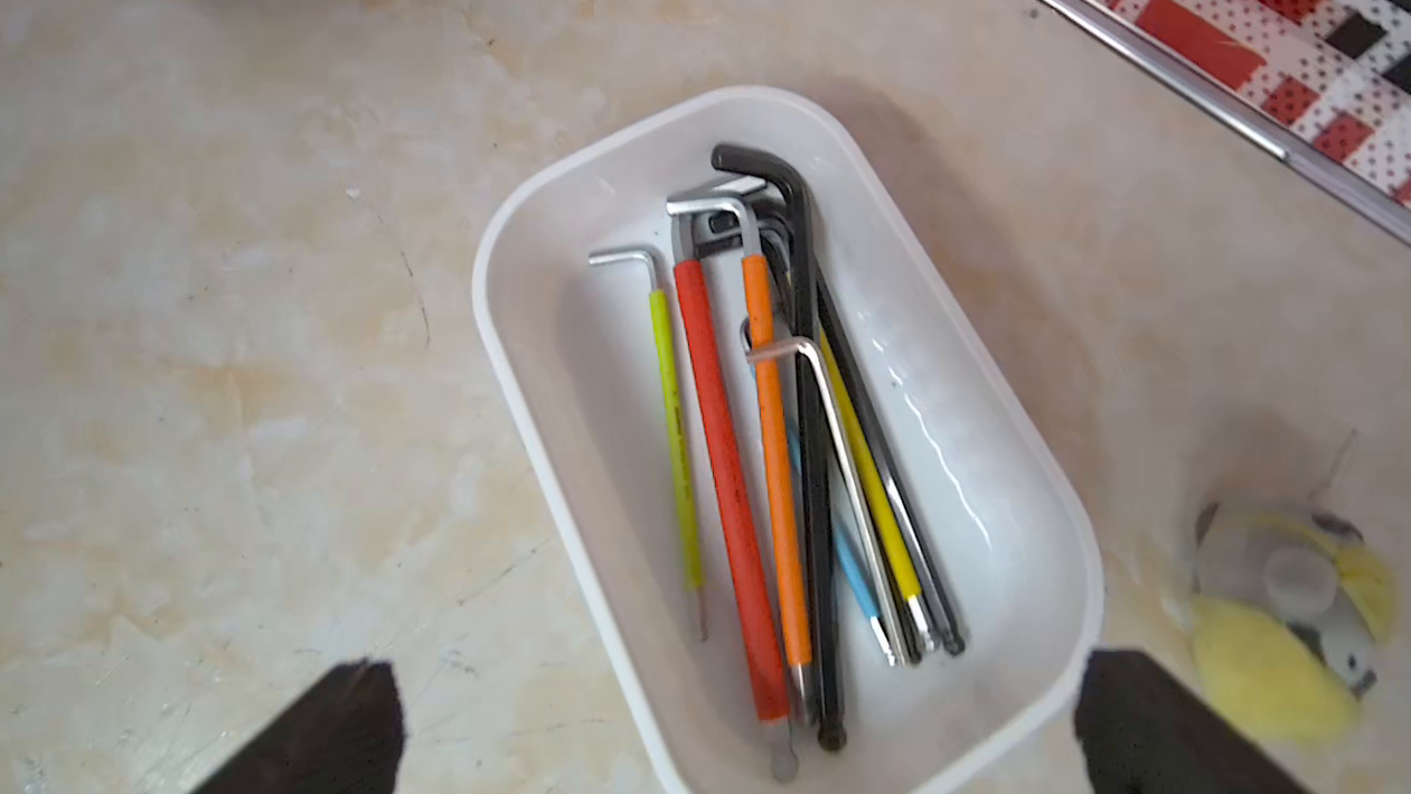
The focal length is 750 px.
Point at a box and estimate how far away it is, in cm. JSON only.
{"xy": [987, 445], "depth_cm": 31.5}
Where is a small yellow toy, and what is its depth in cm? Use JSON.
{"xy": [1278, 641], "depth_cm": 27.0}
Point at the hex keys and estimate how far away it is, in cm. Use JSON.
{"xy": [780, 473], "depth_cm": 31.6}
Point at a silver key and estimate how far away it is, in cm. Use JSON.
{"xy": [845, 460], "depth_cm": 32.2}
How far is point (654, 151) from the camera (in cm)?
32.6
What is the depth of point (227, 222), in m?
0.37
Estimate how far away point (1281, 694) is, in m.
0.27
